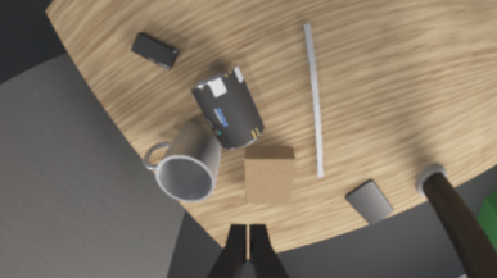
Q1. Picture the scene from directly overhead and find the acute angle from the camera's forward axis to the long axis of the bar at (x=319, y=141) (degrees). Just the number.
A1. 15

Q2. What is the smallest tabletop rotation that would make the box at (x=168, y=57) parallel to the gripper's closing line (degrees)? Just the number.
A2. 32

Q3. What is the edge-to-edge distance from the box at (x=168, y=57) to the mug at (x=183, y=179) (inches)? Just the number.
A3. 3.8

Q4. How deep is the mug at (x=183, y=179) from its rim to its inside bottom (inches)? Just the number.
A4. 4.0

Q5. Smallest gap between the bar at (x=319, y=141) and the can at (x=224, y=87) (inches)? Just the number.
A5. 3.4

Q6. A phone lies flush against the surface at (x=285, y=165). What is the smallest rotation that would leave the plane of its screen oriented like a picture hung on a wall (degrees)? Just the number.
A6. 88

